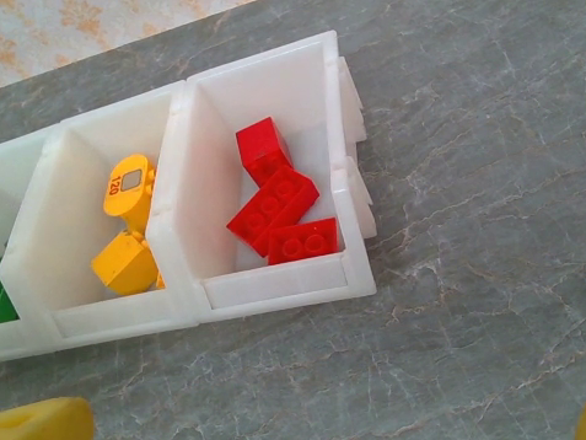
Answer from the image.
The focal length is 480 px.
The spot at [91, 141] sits 41.9 centimeters from the camera.
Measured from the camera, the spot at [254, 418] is 29.6 centimeters away.
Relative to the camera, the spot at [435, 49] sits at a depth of 40.6 centimeters.
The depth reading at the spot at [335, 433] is 27.1 centimeters.
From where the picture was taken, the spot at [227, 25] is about 55.6 centimeters away.
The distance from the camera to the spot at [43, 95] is 64.1 centimeters.
